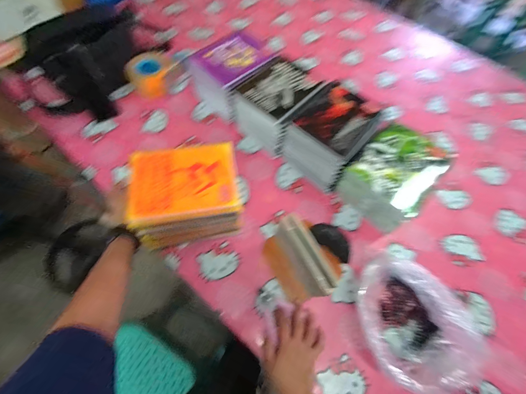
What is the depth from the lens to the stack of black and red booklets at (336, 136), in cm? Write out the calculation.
Edges: (356, 93), (299, 172)
Actual size across the view ~ 24.5 cm
Apparent size = sqrt((356 - 299)**2 + (172 - 93)**2) = 97 px
Focal length ~ 240 px
Depth = focal length * actual size / apparent size = 240 * 24.5 / 97 = 60.6 cm
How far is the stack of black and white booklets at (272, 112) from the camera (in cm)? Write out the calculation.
Edges: (294, 62), (247, 137)
Actual size across the view ~ 23.7 cm
Apparent size = sqrt((294 - 247)**2 + (137 - 62)**2) = 89 px
Depth = focal length * actual size / apparent size = 240 * 23.7 / 89 = 63.9 cm
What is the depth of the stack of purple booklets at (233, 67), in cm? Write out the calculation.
Edges: (251, 36), (205, 105)
Actual size across the view ~ 23.7 cm
Apparent size = sqrt((251 - 205)**2 + (105 - 36)**2) = 83 px
Depth = focal length * actual size / apparent size = 240 * 23.7 / 83 = 68.5 cm
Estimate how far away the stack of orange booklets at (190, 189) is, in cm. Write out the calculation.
Edges: (126, 204), (242, 204)
Actual size across the view ~ 24.7 cm
Apparent size = 242 - 126 = 116 px
Depth = focal length * actual size / apparent size = 240 * 24.7 / 116 = 51.1 cm
